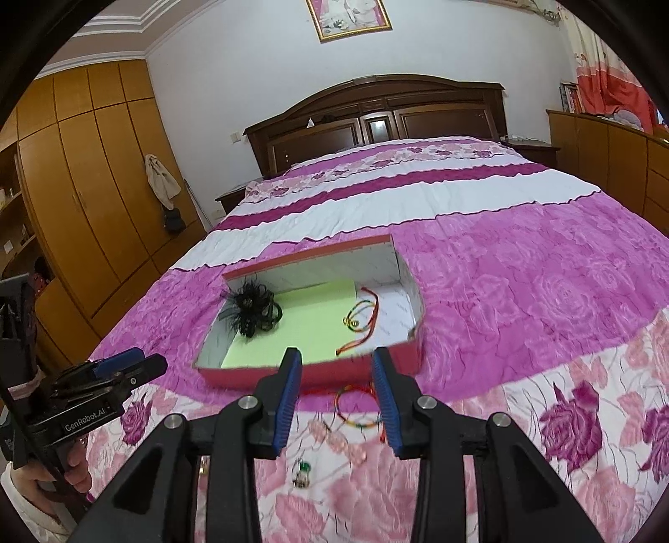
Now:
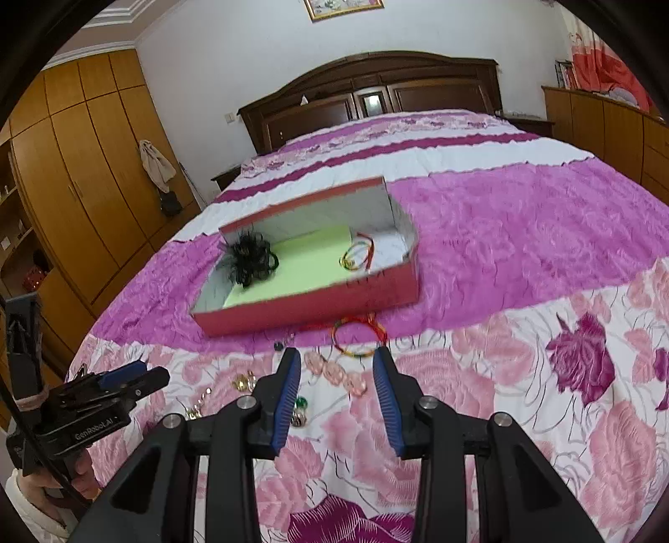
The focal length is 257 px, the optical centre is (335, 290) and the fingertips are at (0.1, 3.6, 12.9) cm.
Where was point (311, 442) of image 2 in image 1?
[314, 504]
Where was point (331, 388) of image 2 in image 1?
[333, 456]
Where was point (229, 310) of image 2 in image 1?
[233, 370]
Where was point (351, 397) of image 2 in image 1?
[352, 465]
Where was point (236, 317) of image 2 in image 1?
[239, 376]
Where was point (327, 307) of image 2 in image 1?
[331, 376]
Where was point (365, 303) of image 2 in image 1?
[368, 373]
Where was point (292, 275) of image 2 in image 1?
[295, 329]
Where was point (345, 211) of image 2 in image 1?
[350, 266]
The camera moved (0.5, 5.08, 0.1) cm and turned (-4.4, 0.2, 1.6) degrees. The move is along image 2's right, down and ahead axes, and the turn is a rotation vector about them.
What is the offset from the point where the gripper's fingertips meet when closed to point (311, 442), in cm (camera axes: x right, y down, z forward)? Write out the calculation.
Match in image 1: (314, 504)
Lens distortion: too large to triangulate
Depth by eye ≈ 17.4 cm
Right of the camera ≈ -1.9 cm
Down from the camera ≈ 11.9 cm
From the fingertips = (right, down, depth) - fingertips = (-1.9, 11.9, 17.4) - (0.1, 3.6, 12.9) = (-2.0, 8.3, 4.5) cm
Would closing now pinch that exact spot? no
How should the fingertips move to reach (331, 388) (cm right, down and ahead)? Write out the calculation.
Match in image 1: (333, 456)
Lens distortion: too large to triangulate
Depth by eye ≈ 20.8 cm
Right of the camera ≈ -0.3 cm
Down from the camera ≈ 8.4 cm
From the fingertips = (right, down, depth) - fingertips = (-0.3, 8.4, 20.8) - (0.1, 3.6, 12.9) = (-0.4, 4.8, 7.9) cm
Would closing now pinch that exact spot? no
